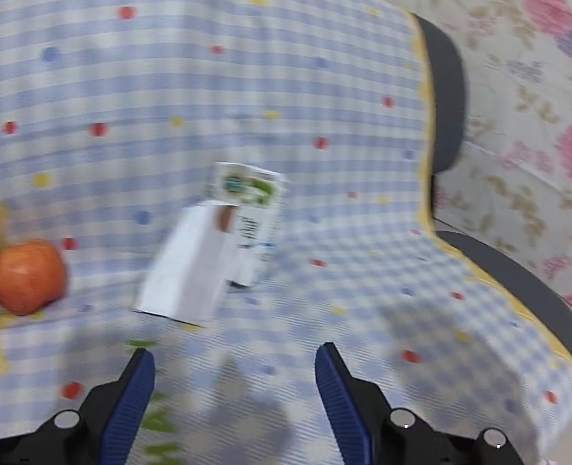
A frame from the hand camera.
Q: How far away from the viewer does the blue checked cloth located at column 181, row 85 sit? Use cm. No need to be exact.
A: The camera is separated from the blue checked cloth located at column 181, row 85 by 28 centimeters.
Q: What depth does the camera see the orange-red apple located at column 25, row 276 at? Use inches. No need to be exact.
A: Looking through the camera, the orange-red apple located at column 25, row 276 is about 9 inches away.
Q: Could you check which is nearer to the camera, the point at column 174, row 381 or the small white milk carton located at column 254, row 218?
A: The point at column 174, row 381 and the small white milk carton located at column 254, row 218 differ in depth, and the closer of them is the point at column 174, row 381.
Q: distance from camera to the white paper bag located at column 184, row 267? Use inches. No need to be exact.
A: Looking through the camera, the white paper bag located at column 184, row 267 is about 11 inches away.
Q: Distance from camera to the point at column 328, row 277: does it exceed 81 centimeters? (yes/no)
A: No
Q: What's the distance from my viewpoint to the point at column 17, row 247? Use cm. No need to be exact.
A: Seen from the camera, the point at column 17, row 247 lies at a depth of 22 centimeters.
